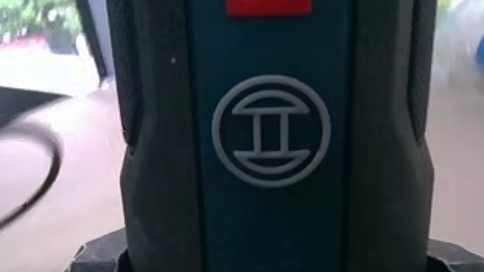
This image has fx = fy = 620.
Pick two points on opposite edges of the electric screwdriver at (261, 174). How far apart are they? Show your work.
True span ≈ 3.4 cm
Edge pixels: (123, 174), (431, 174)
Apparent span = 431 − 123 = 308 px
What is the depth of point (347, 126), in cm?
6.1
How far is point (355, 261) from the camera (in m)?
0.066
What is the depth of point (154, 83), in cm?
6.2
